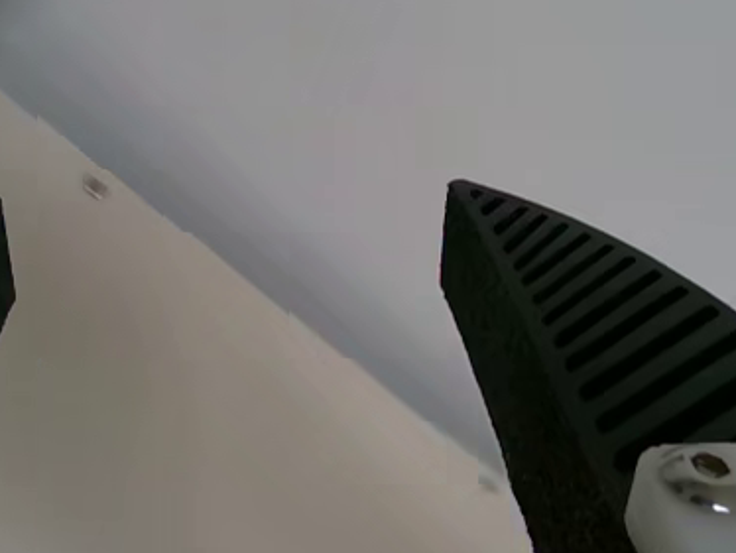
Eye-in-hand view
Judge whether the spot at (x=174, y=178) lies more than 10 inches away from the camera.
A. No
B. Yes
B.
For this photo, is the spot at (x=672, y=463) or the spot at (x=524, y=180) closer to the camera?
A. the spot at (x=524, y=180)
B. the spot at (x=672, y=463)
B.
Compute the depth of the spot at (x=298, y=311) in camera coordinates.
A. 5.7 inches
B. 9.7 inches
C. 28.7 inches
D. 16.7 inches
C.
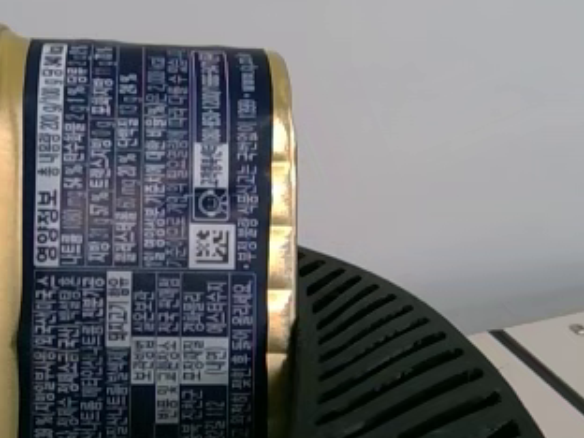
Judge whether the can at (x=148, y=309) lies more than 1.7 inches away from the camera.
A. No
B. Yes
B.
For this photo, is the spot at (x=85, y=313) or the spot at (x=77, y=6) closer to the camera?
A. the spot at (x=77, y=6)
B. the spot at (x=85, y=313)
B.
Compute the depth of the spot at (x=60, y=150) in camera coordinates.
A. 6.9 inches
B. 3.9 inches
B.
